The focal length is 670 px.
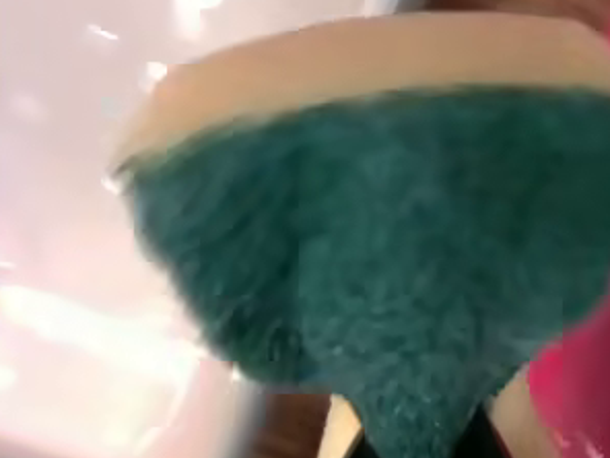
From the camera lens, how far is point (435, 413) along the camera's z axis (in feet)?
0.253

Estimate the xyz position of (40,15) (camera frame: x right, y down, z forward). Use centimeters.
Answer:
(-7.9, -6.5, 22.0)

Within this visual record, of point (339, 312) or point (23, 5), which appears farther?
point (23, 5)

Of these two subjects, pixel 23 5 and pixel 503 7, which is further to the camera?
pixel 23 5

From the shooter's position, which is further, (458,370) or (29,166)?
(29,166)

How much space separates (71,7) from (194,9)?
38mm

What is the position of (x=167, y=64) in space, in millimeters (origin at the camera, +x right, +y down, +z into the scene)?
(-41, -51, 216)

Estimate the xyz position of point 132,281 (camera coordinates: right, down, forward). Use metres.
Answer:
(-0.055, 0.017, 0.238)

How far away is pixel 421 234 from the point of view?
6.9 centimetres

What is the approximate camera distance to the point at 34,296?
0.807 feet

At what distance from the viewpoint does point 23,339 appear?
0.825 feet

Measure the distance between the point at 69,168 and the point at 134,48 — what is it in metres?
0.045

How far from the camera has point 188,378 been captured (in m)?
0.244

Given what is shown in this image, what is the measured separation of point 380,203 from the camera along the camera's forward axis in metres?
0.067

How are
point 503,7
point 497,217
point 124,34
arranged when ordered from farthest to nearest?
point 124,34
point 503,7
point 497,217

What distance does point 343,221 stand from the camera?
69mm

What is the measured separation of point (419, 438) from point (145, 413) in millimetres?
190

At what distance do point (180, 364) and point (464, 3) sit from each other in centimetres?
15.3

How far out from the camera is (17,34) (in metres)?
0.223

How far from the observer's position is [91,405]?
254mm

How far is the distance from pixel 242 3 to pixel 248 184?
0.151 metres

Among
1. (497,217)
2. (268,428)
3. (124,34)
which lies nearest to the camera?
(497,217)

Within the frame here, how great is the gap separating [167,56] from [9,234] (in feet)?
0.266
